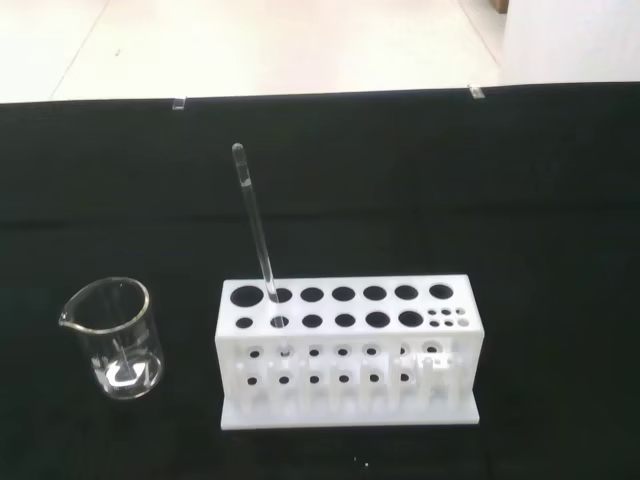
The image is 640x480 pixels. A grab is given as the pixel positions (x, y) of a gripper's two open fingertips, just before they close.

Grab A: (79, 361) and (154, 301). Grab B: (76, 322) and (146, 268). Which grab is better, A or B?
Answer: A

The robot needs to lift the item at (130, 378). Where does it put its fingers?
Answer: [[57, 345], [160, 310]]

